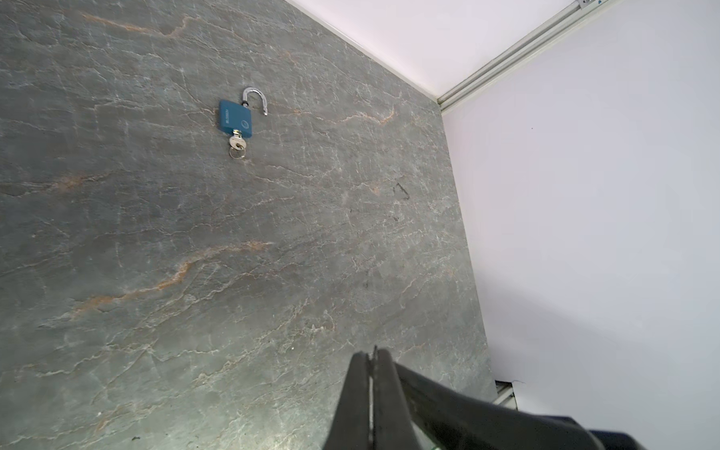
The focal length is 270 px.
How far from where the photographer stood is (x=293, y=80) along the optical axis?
0.428 meters

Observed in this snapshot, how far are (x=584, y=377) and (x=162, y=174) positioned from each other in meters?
0.785

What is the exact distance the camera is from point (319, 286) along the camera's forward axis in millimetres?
372

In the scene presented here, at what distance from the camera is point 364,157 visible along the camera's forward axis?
495mm

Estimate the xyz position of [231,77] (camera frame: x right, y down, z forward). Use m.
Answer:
(-0.173, -0.185, 0.360)

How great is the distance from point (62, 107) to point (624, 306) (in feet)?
2.783

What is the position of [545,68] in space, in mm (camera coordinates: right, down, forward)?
(437, -345, 616)

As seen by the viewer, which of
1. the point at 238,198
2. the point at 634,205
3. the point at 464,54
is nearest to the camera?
the point at 238,198

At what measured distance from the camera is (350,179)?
0.459 metres

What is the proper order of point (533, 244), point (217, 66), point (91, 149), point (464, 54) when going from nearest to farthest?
point (91, 149) < point (217, 66) < point (533, 244) < point (464, 54)

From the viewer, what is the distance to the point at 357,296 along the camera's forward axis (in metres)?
0.409

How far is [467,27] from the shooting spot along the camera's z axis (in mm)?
592

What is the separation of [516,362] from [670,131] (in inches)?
20.63

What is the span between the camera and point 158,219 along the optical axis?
0.894 ft

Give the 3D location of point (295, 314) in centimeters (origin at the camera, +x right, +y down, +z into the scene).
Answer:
(-8.0, 10.4, 34.1)

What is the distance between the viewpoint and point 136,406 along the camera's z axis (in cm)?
23.4

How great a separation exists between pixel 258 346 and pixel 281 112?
11.69 inches

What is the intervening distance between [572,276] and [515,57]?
0.499 meters

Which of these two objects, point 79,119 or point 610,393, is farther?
point 610,393

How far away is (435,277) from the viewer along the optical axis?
0.549 m

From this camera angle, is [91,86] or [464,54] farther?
[464,54]

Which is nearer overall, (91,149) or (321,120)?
(91,149)

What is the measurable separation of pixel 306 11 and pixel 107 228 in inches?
18.43
